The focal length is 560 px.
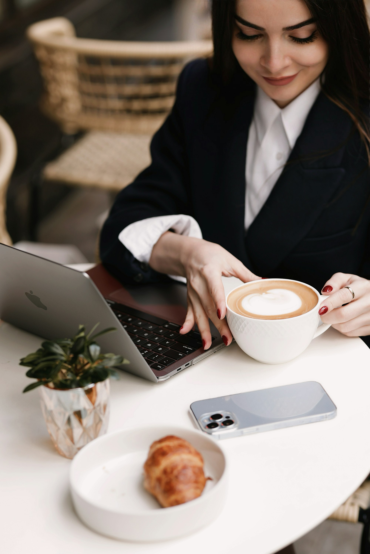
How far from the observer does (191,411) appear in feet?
2.39

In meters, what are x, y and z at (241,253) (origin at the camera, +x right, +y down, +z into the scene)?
(0.12, -0.05, 1.24)

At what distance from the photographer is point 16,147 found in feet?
8.72

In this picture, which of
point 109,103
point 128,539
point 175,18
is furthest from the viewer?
point 175,18

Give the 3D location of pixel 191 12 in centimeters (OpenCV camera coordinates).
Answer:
(6, -255, 536)

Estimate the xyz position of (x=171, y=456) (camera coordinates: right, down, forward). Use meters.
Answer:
(-0.01, 0.18, 0.55)

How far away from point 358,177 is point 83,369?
753 millimetres

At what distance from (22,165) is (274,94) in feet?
7.38

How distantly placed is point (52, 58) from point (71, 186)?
1275mm

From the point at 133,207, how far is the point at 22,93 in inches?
85.6

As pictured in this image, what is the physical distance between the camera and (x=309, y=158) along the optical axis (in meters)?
1.14

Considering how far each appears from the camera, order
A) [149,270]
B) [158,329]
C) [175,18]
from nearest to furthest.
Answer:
[158,329], [149,270], [175,18]

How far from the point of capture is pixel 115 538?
545mm

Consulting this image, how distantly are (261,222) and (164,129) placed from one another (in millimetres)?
377

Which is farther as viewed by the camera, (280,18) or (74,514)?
(280,18)

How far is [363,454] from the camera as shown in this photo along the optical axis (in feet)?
2.11

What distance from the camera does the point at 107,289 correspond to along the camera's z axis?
3.50ft

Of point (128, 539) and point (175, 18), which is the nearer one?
point (128, 539)

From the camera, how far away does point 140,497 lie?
59 centimetres

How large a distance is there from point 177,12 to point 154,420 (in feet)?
18.5

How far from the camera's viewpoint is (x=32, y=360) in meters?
0.61

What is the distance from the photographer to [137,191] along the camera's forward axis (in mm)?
1280

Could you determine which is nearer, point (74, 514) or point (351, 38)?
point (74, 514)
